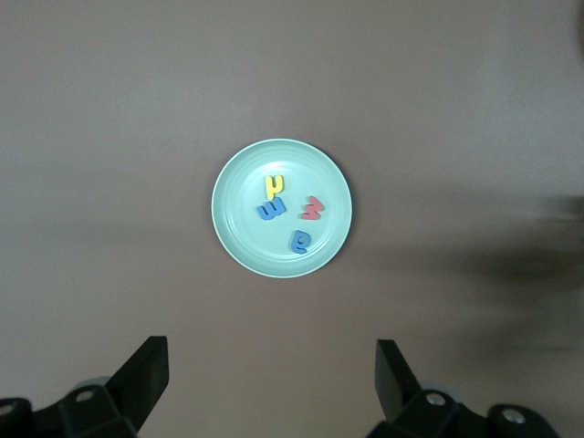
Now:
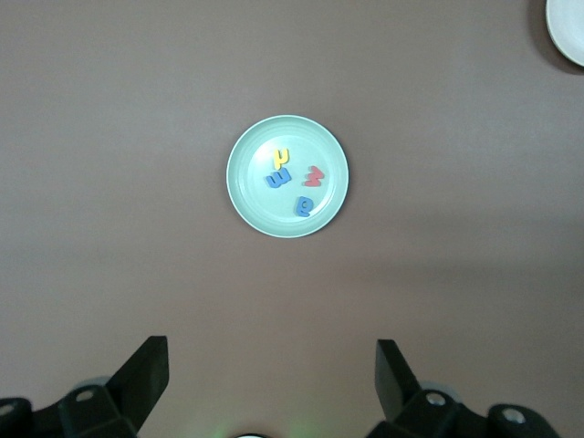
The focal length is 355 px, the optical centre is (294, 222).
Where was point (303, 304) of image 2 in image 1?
[298, 348]
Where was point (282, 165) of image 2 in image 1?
[276, 195]
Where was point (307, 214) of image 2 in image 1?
[304, 251]
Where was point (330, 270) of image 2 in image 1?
[329, 312]
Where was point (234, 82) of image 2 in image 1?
[221, 97]
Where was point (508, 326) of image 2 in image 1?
[532, 382]
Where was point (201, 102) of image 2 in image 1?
[184, 120]
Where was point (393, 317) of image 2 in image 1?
hidden
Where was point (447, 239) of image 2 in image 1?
[465, 283]
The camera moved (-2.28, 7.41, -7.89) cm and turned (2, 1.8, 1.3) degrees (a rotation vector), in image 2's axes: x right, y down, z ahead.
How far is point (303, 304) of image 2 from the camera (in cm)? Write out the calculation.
In image 1: (298, 348)
Lens distortion: small
Without the rotation = (298, 348) rotated by (-2, -1.8, -1.3) degrees = (290, 362)
Disparity in y = 362 − 304 = 58 px
Pixels from centre = 362 − 222 = 140 px
Depth = (focal length × move down − pixels from centre × move ahead) ÷ disparity = (355 × 7.41 − 140 × (-7.89)) ÷ 58 = (2630.55 − (-1104.6)) ÷ 58 = 3735.15 ÷ 58 = 64.4 cm
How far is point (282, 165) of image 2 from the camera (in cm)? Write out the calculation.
In image 1: (276, 195)
Lens distortion: small
Without the rotation = (276, 195) rotated by (-2, -1.8, -1.3) degrees = (264, 208)
Disparity in y = 208 − 165 = 43 px
Pixels from centre = 208 − 222 = -14 px
Depth = (focal length × move down − pixels from centre × move ahead) ÷ disparity = (355 × 7.41 − (-14) × (-7.89)) ÷ 43 = (2630.55 − 110.46) ÷ 43 = 2520.09 ÷ 43 = 58.6 cm
